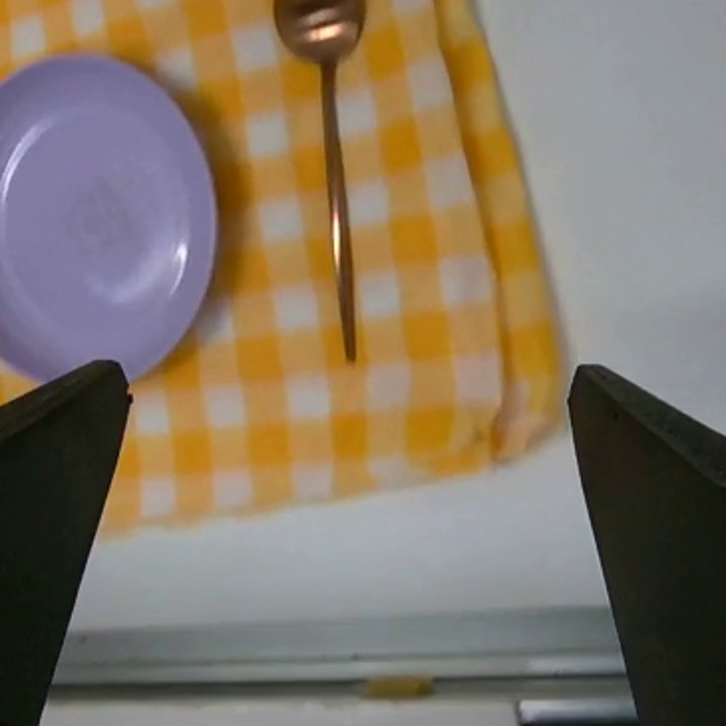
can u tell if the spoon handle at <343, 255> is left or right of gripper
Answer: left
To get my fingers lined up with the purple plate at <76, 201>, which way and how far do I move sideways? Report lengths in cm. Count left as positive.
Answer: 18.3
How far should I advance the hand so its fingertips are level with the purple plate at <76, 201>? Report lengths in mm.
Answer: 268
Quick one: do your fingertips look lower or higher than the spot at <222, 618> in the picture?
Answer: higher
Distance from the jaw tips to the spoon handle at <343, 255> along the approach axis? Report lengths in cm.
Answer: 20.5
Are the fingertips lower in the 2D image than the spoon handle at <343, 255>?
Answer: yes
